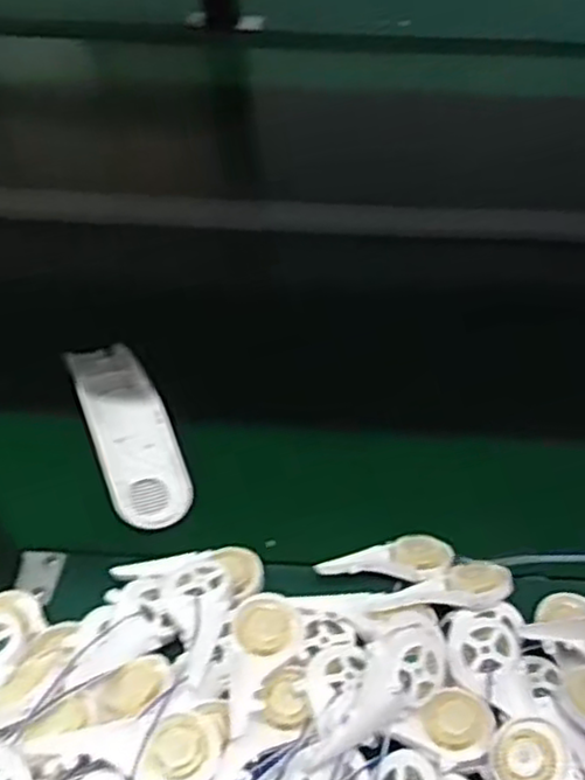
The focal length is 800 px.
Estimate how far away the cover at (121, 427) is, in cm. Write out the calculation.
Edge pixels: (104, 349), (164, 529)
Physical size: about 14.4 cm
Size in pixels = sqrt((164 - 104)^2 + (529 - 349)^2) = 190 px
Distance from the camera = focal length * physical size / size in pixels = 800 * 14.4 / 190 = 60.6 cm
